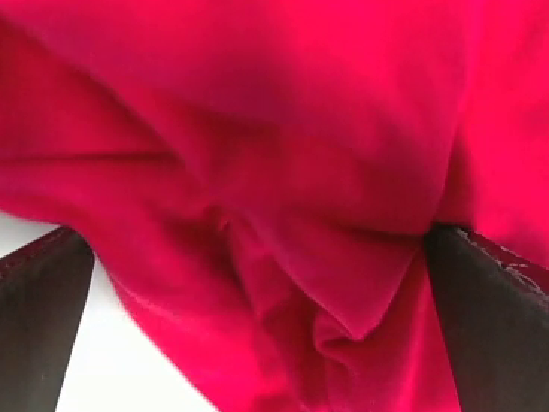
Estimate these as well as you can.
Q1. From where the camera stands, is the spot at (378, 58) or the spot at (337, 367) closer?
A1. the spot at (378, 58)

